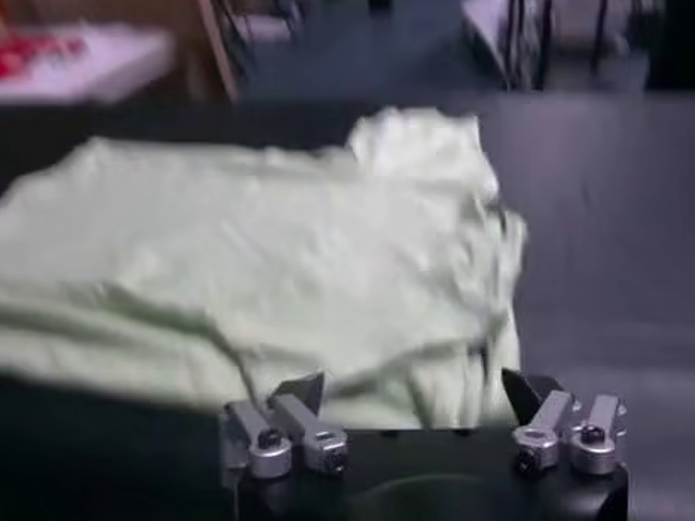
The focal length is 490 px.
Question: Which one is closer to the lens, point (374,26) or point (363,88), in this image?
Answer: point (363,88)

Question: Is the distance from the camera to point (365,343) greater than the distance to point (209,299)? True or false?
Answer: False

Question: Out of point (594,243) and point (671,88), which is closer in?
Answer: point (594,243)

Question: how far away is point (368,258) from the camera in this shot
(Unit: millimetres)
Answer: 396

